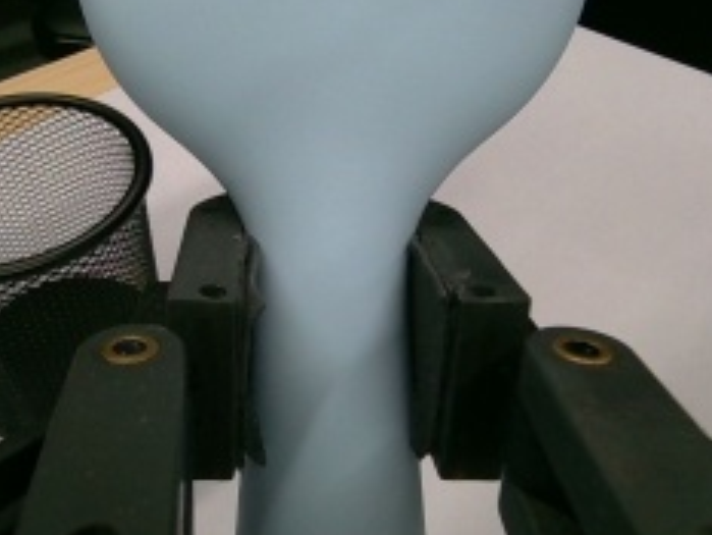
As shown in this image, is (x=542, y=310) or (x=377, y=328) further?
(x=542, y=310)

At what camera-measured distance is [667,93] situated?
45.4 cm

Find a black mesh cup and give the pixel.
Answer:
[4, 212]

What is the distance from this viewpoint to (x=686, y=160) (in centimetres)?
40.0

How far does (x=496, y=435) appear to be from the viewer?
0.289ft

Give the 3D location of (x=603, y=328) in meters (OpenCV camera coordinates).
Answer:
(0.106, 0.026, 0.303)

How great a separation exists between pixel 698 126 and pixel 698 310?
0.16 meters

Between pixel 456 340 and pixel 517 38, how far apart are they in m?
0.04

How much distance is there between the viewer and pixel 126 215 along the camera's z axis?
188mm

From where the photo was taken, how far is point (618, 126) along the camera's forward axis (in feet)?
1.38

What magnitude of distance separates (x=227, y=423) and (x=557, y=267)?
27.4 centimetres

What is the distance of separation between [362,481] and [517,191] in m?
0.30

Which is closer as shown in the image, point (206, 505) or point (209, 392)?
point (209, 392)

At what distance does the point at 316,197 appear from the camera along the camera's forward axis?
90 mm

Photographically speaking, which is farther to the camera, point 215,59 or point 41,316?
point 41,316

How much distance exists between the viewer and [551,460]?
0.07 meters

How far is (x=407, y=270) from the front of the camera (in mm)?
97

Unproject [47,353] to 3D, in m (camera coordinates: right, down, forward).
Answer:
(-0.098, 0.027, 0.200)
